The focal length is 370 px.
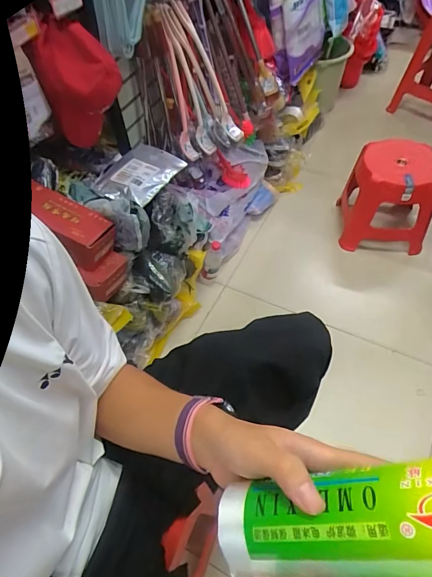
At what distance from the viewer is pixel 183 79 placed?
1.15m

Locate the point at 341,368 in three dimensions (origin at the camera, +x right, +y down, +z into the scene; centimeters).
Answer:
(44.6, 28.4, 132.3)

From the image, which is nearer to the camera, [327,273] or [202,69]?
[202,69]

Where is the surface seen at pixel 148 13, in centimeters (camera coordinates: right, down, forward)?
(-18.1, -73.5, 99.5)

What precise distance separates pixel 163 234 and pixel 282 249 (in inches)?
28.85

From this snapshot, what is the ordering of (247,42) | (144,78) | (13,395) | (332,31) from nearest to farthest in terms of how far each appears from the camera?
(13,395), (144,78), (247,42), (332,31)

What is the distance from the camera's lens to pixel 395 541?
0.20 meters

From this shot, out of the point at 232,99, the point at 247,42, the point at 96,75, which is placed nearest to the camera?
the point at 96,75

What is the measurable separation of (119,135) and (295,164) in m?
0.81

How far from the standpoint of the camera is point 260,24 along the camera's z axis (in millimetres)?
1184

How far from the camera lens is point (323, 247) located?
1588 mm

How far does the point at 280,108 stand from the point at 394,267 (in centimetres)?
83.2

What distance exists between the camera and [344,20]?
5.329 feet

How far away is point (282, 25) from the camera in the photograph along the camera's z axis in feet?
4.43

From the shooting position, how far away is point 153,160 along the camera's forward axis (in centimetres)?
113.2

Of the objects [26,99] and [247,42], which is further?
[247,42]

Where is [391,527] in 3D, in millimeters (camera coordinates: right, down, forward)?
(93, 127, 197)

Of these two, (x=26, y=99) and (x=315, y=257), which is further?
(x=315, y=257)

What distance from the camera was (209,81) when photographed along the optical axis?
1.16m

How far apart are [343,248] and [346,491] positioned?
56.83 inches

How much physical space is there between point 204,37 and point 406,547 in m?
1.28

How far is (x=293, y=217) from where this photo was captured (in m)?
1.66

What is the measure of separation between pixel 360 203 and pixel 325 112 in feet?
3.31
